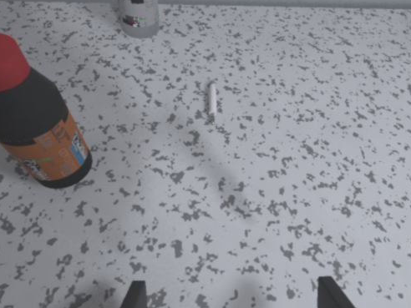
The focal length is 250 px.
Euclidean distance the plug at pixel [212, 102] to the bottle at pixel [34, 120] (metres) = 0.157
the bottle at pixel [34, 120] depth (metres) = 0.140
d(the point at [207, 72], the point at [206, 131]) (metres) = 0.086
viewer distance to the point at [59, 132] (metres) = 0.159
